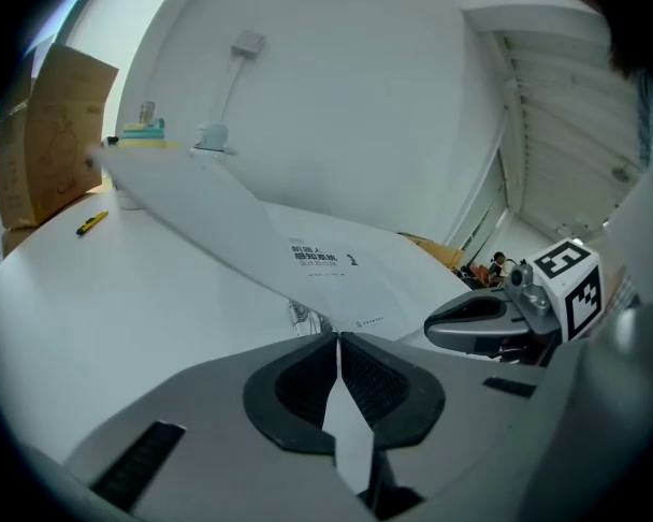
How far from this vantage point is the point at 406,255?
50.8cm

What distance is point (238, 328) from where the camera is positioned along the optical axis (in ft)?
0.47

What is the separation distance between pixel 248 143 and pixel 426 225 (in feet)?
4.18

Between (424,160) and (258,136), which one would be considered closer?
(258,136)

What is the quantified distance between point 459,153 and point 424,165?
42.0cm

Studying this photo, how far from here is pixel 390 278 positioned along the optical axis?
0.33m

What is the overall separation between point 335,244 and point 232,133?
49.7cm

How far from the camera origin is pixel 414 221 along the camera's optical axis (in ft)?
3.42

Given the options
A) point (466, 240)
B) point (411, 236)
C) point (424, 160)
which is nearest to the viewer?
point (424, 160)

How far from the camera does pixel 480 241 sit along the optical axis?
283.8 cm

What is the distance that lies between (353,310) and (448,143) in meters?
1.22

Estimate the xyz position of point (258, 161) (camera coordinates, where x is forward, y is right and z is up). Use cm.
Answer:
(49.3, -24.1, 34.5)

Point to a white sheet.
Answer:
(192,213)

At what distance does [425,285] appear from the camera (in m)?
0.36

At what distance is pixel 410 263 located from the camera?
17.78 inches

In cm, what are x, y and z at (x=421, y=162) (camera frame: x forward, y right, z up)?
(75.5, 53.8, 56.4)

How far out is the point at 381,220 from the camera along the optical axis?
90.1cm

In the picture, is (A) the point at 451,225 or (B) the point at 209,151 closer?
(B) the point at 209,151
